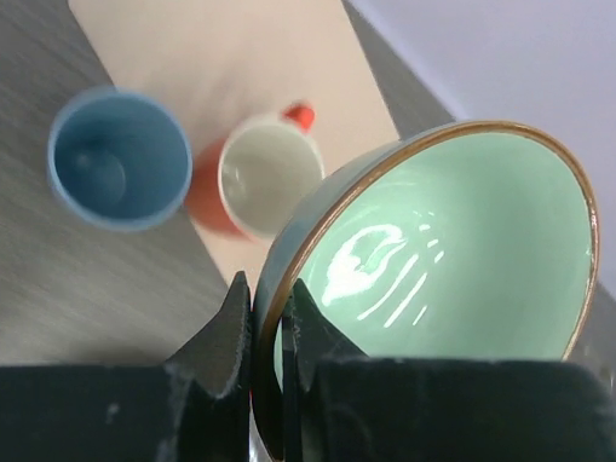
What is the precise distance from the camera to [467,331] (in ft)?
0.581

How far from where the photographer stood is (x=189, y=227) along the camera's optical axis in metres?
0.384

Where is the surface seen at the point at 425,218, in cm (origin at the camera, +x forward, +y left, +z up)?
(16.5, -4.0, 0.4)

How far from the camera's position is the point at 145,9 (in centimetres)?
36.6

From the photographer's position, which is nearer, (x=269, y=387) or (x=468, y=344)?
(x=269, y=387)

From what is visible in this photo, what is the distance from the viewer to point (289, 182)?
0.353 meters

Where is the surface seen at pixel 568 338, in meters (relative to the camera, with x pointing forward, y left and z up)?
(0.164, -0.088, -0.036)

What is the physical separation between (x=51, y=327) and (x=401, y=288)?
10.44 inches

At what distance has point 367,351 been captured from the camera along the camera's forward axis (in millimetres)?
175

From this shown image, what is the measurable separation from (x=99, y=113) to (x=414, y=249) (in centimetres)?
20.0

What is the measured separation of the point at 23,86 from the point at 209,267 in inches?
7.52

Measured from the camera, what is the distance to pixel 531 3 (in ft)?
1.389

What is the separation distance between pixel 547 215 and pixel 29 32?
1.138 feet

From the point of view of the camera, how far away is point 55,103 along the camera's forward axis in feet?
1.080

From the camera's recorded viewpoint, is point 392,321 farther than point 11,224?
No

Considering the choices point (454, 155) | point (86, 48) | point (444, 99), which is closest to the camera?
point (454, 155)

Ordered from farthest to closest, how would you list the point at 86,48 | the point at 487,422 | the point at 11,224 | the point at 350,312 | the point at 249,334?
the point at 86,48 → the point at 11,224 → the point at 350,312 → the point at 249,334 → the point at 487,422

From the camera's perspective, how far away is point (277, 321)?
107 millimetres

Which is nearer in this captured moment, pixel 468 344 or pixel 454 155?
pixel 454 155

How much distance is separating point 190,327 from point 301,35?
0.918 feet

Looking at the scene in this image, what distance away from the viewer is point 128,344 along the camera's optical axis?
1.162 ft

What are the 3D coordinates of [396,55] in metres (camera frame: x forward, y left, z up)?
(0.525, -0.097, 0.194)

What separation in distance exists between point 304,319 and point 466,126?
6.3 cm
